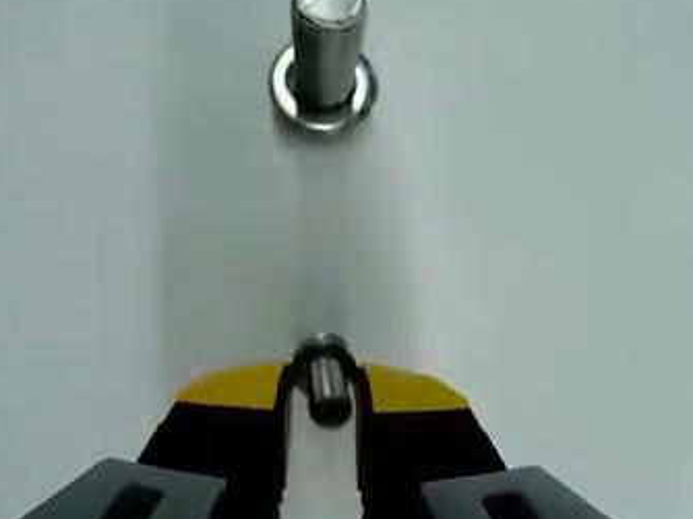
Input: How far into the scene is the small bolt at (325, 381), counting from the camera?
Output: 13.2 cm
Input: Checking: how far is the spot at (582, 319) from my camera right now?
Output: 15.9 cm
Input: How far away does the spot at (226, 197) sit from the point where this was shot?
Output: 15.0 cm
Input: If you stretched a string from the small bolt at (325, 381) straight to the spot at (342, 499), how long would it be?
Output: 5.7 cm
